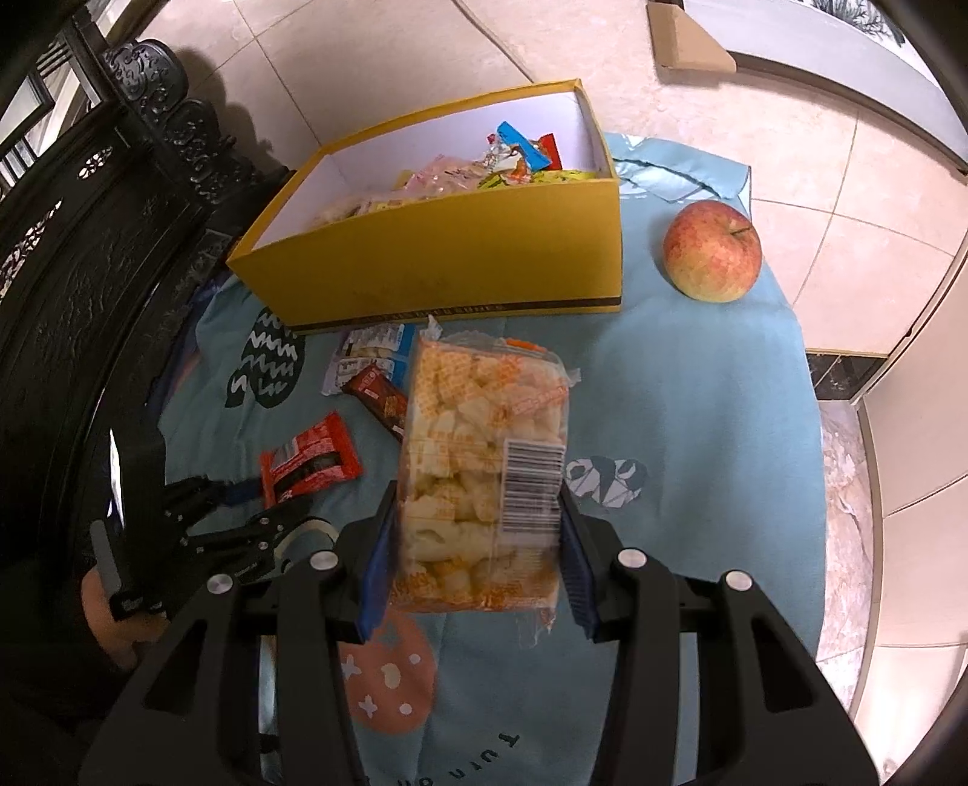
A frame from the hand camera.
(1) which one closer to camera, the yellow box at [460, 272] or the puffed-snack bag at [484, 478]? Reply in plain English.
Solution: Closer: the puffed-snack bag
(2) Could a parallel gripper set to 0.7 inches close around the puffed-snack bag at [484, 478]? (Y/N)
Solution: N
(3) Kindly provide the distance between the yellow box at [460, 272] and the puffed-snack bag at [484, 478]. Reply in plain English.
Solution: About 7.6 inches.
